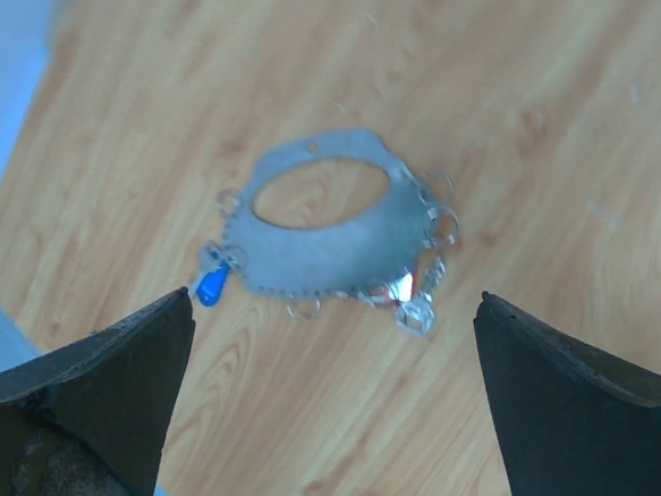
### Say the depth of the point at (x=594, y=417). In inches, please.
The camera is 3.2 in from the point at (x=594, y=417).

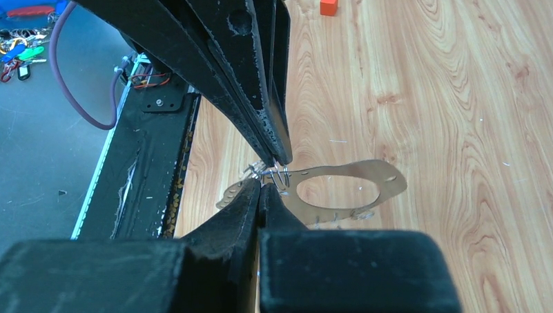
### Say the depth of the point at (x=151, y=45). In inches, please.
The camera is 3.8 in from the point at (x=151, y=45).

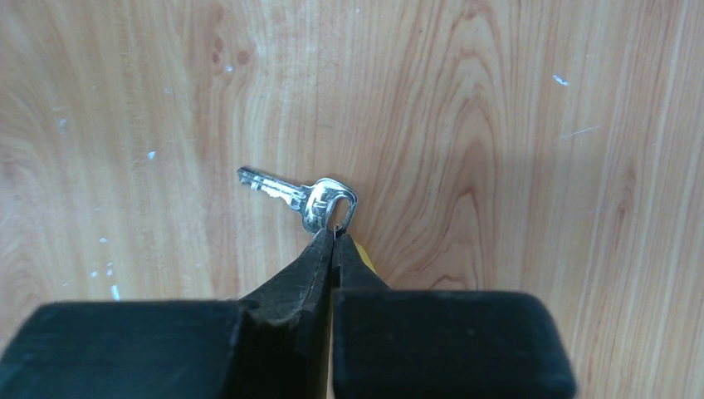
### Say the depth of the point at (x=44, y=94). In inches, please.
The camera is 5.9 in from the point at (x=44, y=94).

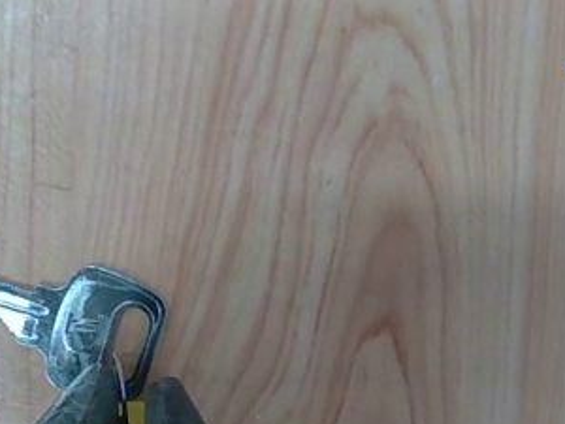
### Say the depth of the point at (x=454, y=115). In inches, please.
The camera is 6.1 in from the point at (x=454, y=115).

